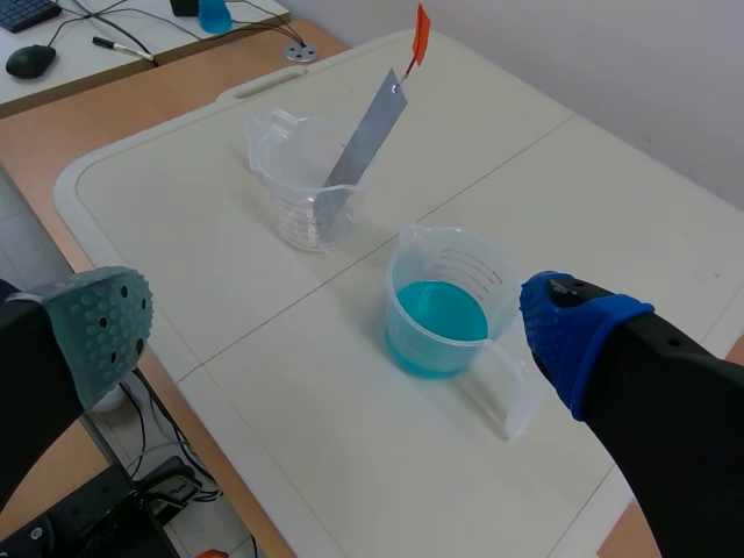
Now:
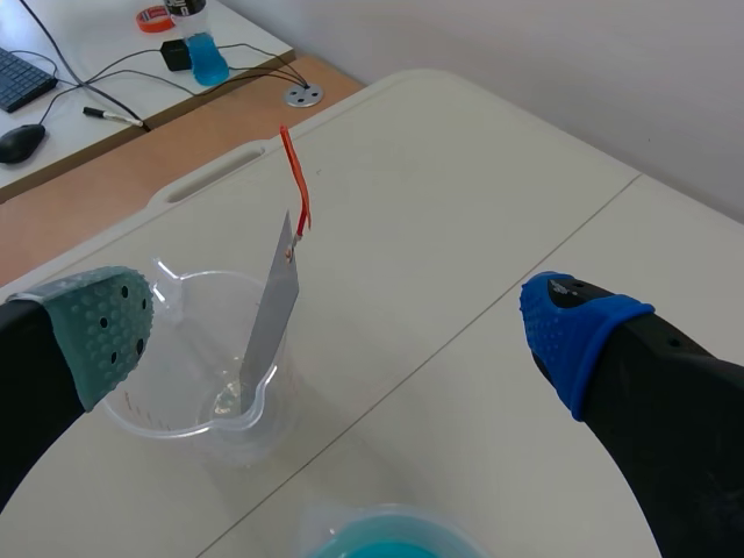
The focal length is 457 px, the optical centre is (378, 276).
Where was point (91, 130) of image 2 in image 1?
[101, 58]
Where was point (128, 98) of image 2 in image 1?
[137, 33]
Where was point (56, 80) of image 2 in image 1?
[60, 9]
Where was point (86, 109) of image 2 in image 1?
[95, 39]
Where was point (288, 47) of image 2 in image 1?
[285, 9]
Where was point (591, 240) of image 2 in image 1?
[544, 149]
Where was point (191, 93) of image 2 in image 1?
[197, 37]
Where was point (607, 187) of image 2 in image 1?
[555, 120]
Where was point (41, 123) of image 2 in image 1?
[50, 46]
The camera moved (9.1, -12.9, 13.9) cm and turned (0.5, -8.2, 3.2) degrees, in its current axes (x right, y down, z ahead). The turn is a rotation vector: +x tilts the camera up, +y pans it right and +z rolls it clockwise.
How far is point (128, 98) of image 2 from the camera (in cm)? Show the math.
In image 1: (137, 33)
Lens distortion: small
With the camera's turn undone = (137, 33) rotated by (-0.5, 8.2, -3.2) degrees = (204, 64)
Shift in x = 204 - 128 = 76 px
Pixels from centre = 204 - 378 = -174 px
Depth = (focal length * move right - pixels from centre * move ahead) / shift = (457 * 9.1 - (-174) * 13.9) / 76 = (4158.7 - (-2418.6)) / 76 = 6577.3 / 76 = 86.5 cm
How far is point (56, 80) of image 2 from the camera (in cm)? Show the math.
In image 1: (60, 9)
Lens distortion: small
With the camera's turn undone = (60, 9) rotated by (-0.5, 8.2, -3.2) degrees = (137, 51)
Shift in x = 137 - 56 = 81 px
Pixels from centre = 137 - 378 = -241 px
Depth = (focal length * move right - pixels from centre * move ahead) / shift = (457 * 9.1 - (-241) * 13.9) / 81 = (4158.7 - (-3349.9)) / 81 = 7508.6 / 81 = 92.7 cm
